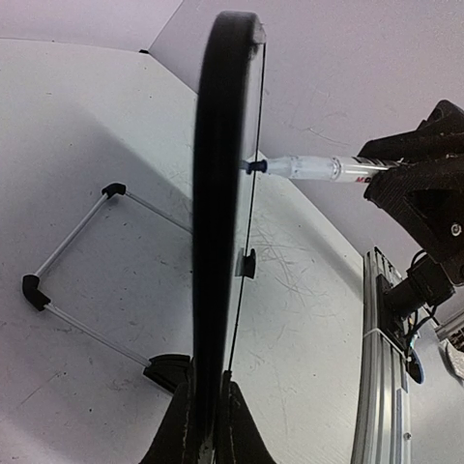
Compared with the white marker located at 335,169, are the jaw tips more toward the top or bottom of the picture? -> Bottom
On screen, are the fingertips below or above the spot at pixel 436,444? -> Above
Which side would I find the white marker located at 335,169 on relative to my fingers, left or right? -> Right
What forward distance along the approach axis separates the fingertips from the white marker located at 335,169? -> 0.054 metres
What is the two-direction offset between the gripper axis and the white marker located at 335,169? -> 0.047 metres to the right, then 0.056 metres up
